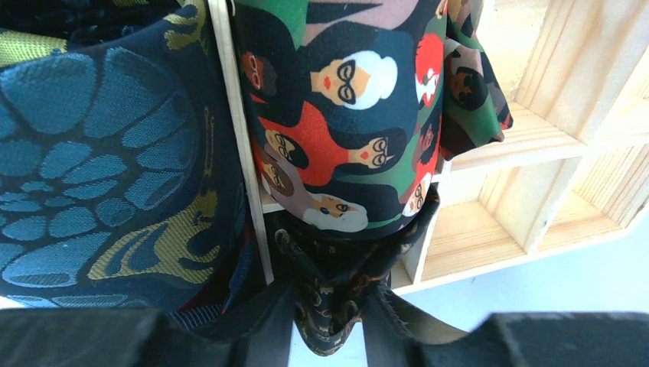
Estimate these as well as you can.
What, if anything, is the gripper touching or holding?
The gripper appears to be pinching a dark piece of fabric with a small pattern.

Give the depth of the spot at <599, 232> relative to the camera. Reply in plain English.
The distance from the camera to the spot at <599, 232> is 211 millimeters.

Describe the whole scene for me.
A light wooden organizer with several compartments sits on a pale surface, seen at an angle. Patterned fabrics are in it, including one printed with stylized faces and a dark blue one with a lighter blue and yellow-green woven design. Dark gripper fingers reach in from the bottom of the view, by a dark patterned piece of fabric.

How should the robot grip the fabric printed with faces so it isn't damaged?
Pinch a fold gently, without tearing

